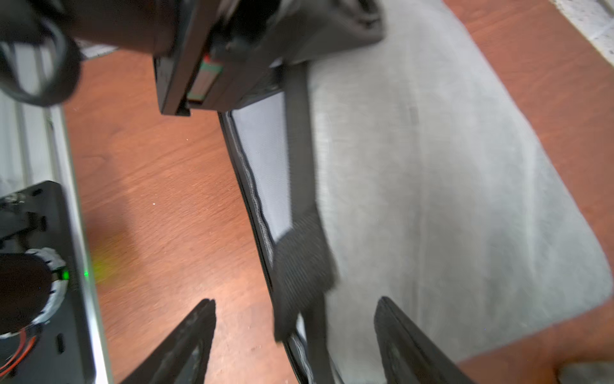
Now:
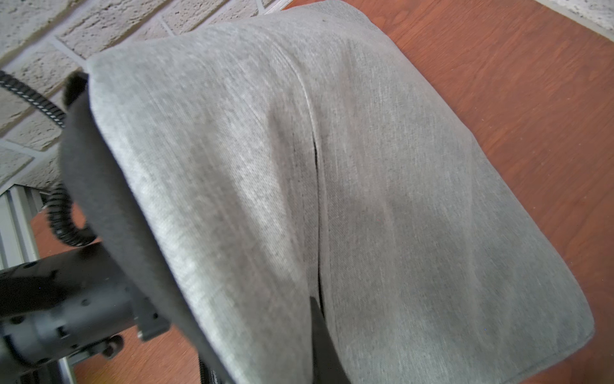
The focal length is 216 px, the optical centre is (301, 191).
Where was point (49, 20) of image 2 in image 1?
out of view
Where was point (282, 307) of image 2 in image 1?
moved
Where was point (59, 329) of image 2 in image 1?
moved
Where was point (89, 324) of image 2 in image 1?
moved
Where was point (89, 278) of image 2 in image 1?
moved
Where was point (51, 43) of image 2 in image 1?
out of view
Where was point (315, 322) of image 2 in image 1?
on the gripper
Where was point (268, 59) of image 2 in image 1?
out of view
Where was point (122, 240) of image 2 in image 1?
moved
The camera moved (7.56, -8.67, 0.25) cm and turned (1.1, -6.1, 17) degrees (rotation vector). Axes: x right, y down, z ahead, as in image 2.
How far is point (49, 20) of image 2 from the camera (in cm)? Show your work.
Same point in image 1: out of view, so can't triangulate
Depth by eye ~ 25.7 cm
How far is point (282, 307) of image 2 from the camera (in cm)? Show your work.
Same point in image 1: it moved, so can't triangulate
Depth by eye ~ 6.8 cm
